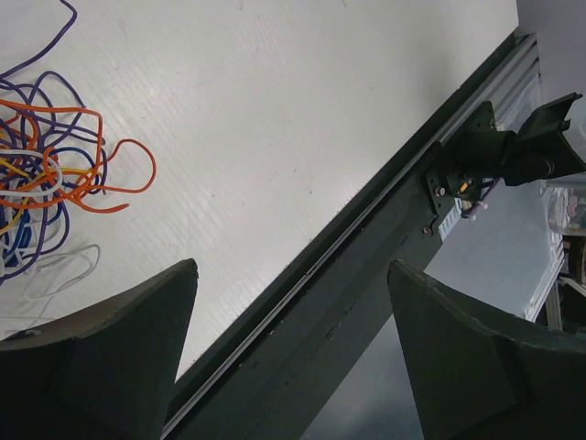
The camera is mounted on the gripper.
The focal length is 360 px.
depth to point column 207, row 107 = 27.0 cm.
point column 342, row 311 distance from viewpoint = 39.5 cm.
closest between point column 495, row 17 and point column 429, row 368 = Point column 429, row 368.
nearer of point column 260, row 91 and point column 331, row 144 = Point column 260, row 91.
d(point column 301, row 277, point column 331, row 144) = 13.5 cm.
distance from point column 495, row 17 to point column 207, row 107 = 49.9 cm.
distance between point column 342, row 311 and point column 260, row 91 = 24.2 cm.
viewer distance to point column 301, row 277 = 36.0 cm.
